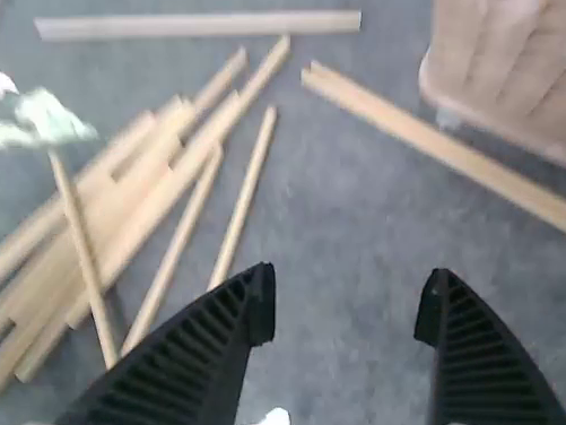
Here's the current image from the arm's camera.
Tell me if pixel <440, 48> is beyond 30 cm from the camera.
Nope
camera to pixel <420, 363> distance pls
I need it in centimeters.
24
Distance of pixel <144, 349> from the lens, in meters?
0.10
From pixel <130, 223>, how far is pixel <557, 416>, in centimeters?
24
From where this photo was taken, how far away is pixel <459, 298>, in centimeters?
12
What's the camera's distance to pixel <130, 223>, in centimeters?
29
